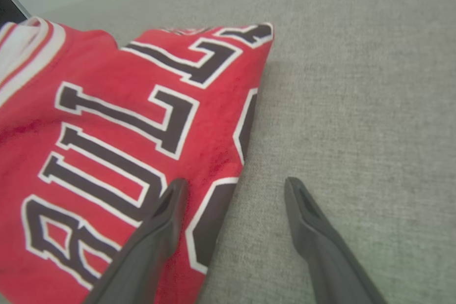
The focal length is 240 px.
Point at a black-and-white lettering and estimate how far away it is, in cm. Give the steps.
Position in the image: (42, 213)
Endpoints: (49, 259), (78, 215)
Apparent size = sqrt((78 - 49)^2 + (259 - 215)^2) = 53 px
True size: about 2.3 cm
Distance = focal length * true size / apparent size = 240 * 2.3 / 53 = 10.4 cm
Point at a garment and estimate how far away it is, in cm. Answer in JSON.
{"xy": [82, 120], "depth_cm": 11.0}
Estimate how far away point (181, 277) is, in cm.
9.1
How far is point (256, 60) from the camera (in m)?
0.115
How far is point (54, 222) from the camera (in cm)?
10.1
